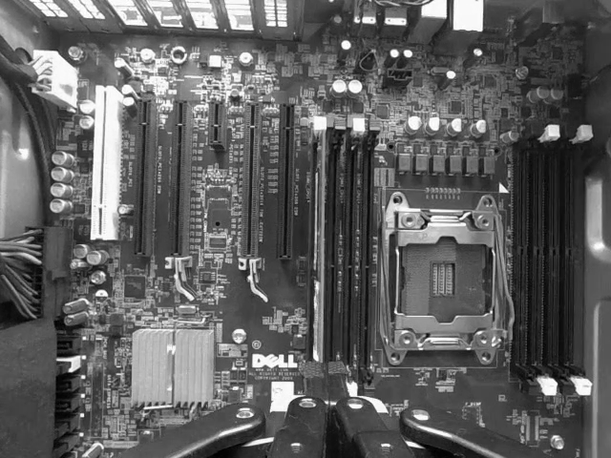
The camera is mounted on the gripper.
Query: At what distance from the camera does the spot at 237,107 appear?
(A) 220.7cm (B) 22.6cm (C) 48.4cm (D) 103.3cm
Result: (B) 22.6cm
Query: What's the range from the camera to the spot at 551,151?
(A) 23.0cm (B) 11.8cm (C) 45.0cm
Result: (A) 23.0cm
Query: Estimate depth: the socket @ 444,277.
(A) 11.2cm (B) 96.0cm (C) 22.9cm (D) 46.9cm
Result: (C) 22.9cm
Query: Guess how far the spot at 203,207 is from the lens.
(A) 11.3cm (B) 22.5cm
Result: (B) 22.5cm
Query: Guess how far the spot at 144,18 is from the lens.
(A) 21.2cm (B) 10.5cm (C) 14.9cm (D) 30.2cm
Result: (A) 21.2cm
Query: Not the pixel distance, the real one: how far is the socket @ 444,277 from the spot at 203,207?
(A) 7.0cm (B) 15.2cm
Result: (B) 15.2cm
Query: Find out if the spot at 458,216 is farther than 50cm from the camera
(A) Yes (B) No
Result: (B) No
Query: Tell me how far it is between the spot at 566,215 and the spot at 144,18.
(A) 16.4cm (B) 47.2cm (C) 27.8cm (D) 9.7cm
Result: (C) 27.8cm
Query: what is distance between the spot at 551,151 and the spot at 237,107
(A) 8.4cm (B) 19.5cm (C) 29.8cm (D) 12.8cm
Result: (B) 19.5cm
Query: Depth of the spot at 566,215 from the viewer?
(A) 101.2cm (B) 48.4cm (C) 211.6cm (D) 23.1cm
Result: (D) 23.1cm
